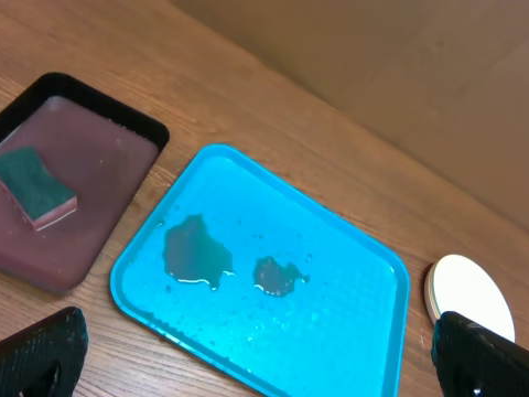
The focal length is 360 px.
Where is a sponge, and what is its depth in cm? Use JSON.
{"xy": [44, 199], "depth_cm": 40.9}
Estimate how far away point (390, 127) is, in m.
0.785
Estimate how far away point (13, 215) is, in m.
0.409
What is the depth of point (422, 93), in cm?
70.0
